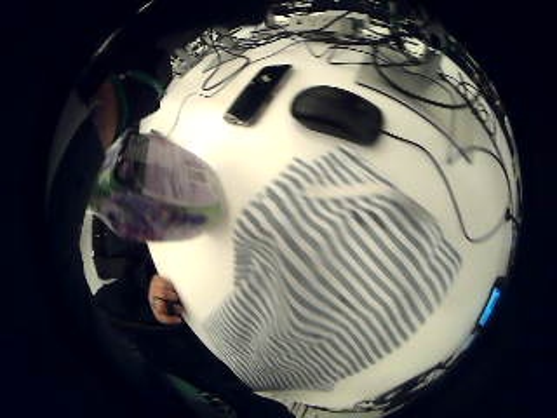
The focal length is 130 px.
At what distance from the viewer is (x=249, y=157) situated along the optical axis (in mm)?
159

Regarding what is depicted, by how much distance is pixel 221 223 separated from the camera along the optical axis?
0.509 ft

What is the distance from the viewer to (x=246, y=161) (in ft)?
0.524
